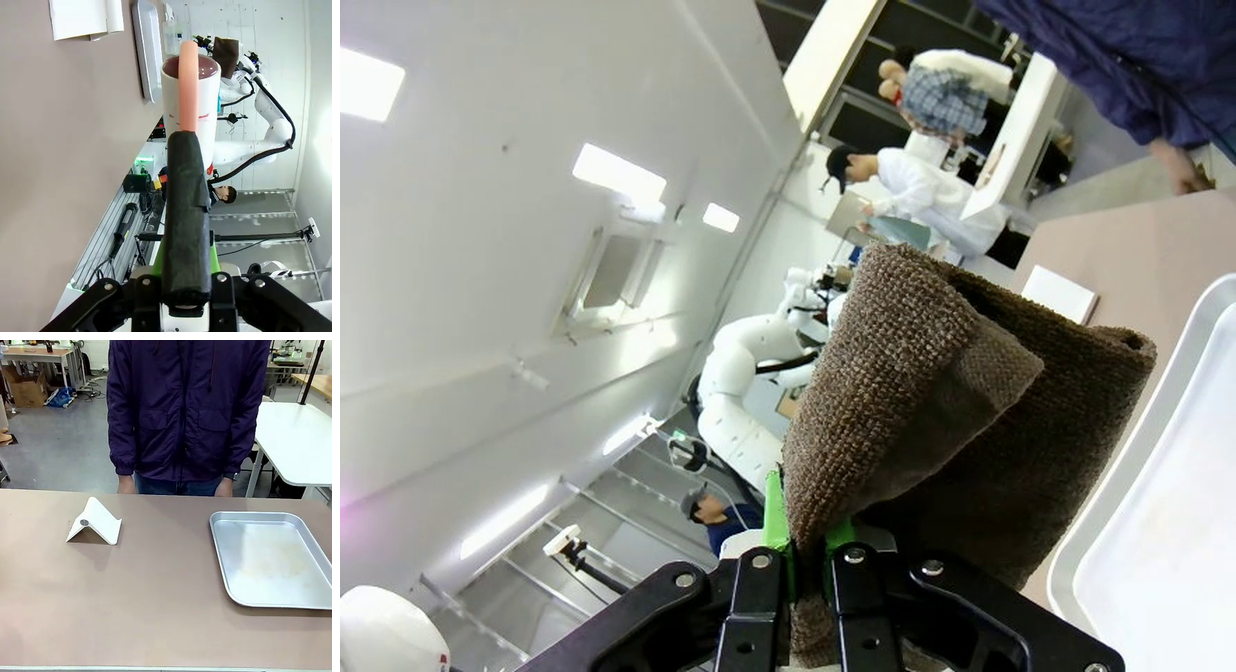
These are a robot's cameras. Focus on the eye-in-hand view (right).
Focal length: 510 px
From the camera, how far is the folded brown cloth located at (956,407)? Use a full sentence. The folded brown cloth located at (956,407) is at a depth of 103 millimetres.
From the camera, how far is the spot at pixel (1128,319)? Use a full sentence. The spot at pixel (1128,319) is at a depth of 553 millimetres.
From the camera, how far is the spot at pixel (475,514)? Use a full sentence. The spot at pixel (475,514) is at a depth of 2609 millimetres.
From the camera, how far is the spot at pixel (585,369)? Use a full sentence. The spot at pixel (585,369) is at a depth of 3369 millimetres.
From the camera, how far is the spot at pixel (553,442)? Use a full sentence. The spot at pixel (553,442) is at a depth of 3320 millimetres.
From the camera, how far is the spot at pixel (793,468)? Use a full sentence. The spot at pixel (793,468) is at a depth of 117 millimetres.
